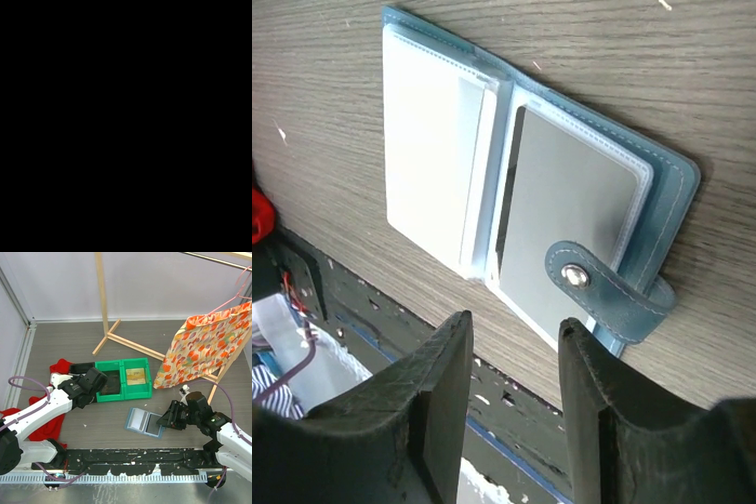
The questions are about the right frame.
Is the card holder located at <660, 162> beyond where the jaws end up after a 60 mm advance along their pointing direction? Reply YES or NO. NO
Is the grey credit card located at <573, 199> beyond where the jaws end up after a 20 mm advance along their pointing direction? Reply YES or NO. YES
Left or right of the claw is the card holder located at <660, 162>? right
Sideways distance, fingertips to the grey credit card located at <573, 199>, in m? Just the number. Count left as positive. -0.020
